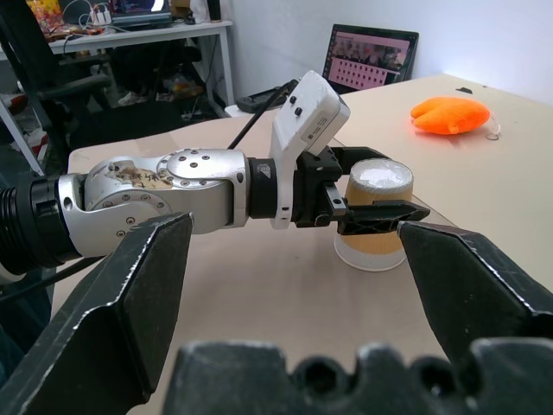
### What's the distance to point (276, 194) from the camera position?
0.248 m.

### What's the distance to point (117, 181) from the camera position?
0.215 m.

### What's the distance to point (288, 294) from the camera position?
0.304 m.

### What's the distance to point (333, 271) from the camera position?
0.325 m.

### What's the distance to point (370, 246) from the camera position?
0.307 m.

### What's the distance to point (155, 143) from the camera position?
0.561 m.

